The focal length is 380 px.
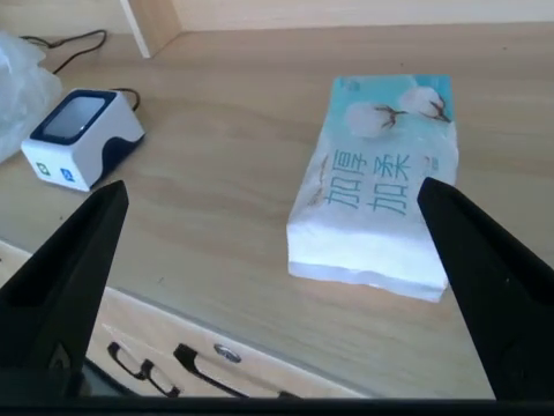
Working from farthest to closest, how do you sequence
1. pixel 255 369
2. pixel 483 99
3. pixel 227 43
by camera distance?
pixel 227 43
pixel 483 99
pixel 255 369

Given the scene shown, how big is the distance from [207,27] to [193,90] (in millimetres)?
196

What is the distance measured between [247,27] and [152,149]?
0.303 metres

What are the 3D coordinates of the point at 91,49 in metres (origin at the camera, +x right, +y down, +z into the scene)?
(-0.363, -0.312, 0.710)

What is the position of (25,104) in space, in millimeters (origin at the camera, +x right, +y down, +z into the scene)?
(-332, -137, 473)

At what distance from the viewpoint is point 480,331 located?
0.094 m

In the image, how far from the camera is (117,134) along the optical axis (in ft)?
1.372

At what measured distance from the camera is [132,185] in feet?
1.315

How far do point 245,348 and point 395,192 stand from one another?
0.487ft

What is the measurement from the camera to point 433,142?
0.295 meters

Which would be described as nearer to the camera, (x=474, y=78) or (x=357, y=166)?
(x=357, y=166)

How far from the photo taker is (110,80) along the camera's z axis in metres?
0.597

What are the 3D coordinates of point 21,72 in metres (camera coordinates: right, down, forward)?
(-0.342, -0.182, 0.477)

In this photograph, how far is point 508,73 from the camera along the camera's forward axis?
1.353 ft

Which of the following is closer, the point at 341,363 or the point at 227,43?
the point at 341,363

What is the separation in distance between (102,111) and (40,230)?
0.469ft

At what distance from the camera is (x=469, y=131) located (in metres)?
0.364

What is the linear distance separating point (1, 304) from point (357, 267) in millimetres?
214

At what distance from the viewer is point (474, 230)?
9.8 centimetres

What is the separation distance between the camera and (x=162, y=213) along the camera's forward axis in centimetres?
36.2

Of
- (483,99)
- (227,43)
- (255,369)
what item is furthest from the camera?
(227,43)

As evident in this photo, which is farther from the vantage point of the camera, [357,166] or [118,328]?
[118,328]

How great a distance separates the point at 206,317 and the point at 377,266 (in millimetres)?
128
